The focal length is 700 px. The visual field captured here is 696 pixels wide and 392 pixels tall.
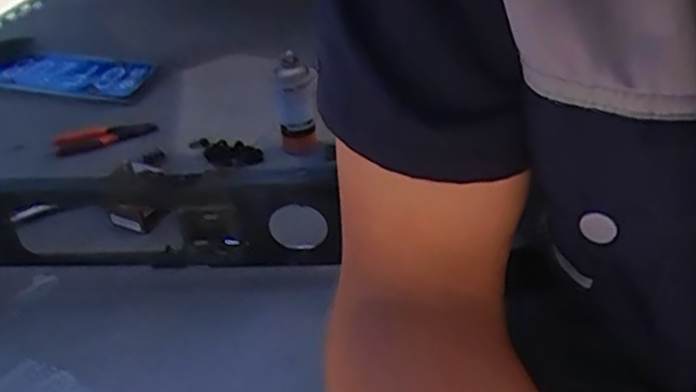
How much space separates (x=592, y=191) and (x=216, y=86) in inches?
50.81

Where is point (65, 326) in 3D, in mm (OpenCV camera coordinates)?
(-394, 182, 979)

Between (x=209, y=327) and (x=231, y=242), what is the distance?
0.381 feet

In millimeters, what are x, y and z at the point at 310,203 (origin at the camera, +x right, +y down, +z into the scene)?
(-50, 9, 930)

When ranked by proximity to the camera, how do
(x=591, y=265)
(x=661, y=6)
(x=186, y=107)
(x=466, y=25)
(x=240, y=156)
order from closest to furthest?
1. (x=661, y=6)
2. (x=466, y=25)
3. (x=591, y=265)
4. (x=240, y=156)
5. (x=186, y=107)

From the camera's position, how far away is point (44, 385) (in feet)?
3.00

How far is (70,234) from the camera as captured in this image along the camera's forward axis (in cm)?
110.6

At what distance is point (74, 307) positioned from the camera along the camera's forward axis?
1003 mm

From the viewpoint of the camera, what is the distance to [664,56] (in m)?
0.23

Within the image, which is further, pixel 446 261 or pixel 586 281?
pixel 586 281

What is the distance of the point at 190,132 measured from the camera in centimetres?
134.5

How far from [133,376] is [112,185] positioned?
14.10 inches

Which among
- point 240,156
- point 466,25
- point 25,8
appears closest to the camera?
point 466,25

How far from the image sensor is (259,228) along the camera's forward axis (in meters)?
0.95

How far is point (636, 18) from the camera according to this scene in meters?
0.23

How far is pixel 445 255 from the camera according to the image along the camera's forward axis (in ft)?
0.91

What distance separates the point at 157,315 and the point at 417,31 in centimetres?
79.9

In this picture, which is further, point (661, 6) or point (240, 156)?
point (240, 156)

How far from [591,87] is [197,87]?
128.5 cm

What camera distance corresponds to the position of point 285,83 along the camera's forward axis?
1.15 m

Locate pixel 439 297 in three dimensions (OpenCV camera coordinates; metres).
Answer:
(0.036, 0.040, 0.275)

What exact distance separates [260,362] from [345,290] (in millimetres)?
619

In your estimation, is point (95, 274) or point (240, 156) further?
point (240, 156)
